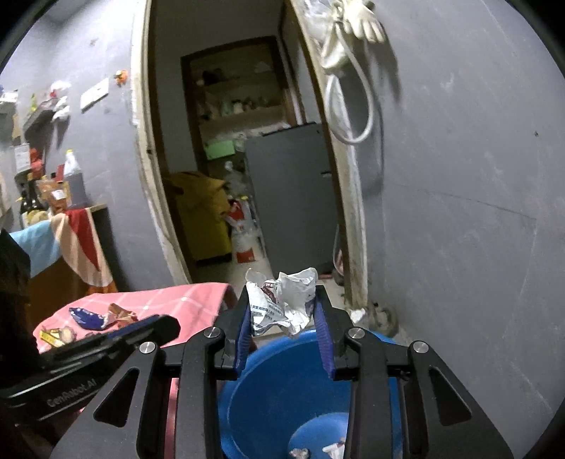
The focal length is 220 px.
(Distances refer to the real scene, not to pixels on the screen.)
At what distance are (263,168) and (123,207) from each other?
678mm

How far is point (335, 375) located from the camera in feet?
0.205

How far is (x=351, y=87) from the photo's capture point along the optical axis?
0.613m

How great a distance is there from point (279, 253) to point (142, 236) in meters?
0.705

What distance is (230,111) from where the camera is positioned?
1740 mm

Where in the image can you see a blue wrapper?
(87, 318)

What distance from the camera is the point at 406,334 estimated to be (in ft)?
2.294

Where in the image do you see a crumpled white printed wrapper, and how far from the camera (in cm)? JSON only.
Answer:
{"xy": [283, 299], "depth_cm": 10.2}

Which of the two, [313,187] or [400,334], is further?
[313,187]

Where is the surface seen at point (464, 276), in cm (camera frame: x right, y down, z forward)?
(45.2, 10.1, 38.4)

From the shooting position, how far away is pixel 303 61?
3.843 feet

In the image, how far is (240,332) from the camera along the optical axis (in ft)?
0.262

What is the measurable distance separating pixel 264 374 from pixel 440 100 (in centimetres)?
66.4

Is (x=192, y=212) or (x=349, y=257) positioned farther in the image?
(x=192, y=212)

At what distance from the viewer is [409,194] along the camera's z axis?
1.878 feet

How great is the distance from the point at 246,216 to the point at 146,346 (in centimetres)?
163.8

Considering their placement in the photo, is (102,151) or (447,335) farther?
(102,151)

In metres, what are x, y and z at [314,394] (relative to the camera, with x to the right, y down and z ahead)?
(0.069, 0.325, 0.354)

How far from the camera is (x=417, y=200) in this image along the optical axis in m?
0.538
